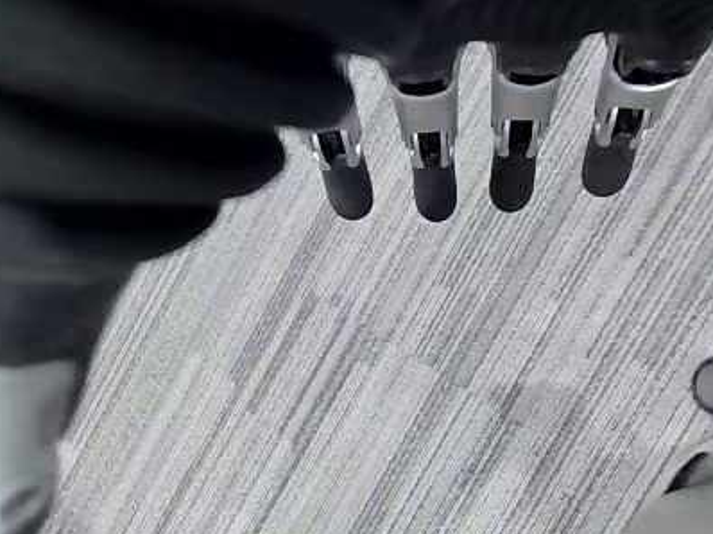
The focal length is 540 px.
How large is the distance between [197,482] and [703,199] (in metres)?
0.706

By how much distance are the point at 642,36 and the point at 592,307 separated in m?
0.508

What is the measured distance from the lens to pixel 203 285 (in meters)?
0.782

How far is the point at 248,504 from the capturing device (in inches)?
27.40

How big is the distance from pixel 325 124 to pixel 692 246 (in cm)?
57.1

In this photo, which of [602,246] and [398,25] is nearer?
[398,25]

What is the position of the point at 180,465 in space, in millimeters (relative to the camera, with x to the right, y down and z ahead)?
(-243, 275, 751)

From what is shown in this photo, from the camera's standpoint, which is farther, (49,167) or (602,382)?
(602,382)

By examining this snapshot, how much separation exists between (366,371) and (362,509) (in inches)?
6.54

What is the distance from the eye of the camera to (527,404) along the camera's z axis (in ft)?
1.885

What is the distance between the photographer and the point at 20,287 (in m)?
0.086

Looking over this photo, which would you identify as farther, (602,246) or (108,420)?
(108,420)

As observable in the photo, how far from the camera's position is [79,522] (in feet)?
2.650

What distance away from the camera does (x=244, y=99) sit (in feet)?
0.228

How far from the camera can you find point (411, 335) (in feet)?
2.103

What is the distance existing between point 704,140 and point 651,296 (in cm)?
17.3

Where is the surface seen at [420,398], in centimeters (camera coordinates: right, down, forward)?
(7.5, 15.6, 62.3)

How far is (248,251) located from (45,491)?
627 mm

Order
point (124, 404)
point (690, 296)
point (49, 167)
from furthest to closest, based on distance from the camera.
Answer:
point (124, 404)
point (690, 296)
point (49, 167)

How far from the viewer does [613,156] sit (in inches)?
8.19

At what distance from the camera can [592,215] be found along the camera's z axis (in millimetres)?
573

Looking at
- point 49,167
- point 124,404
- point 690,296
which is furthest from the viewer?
point 124,404

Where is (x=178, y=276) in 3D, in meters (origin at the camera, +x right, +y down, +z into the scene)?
(-0.255, 0.015, 0.802)
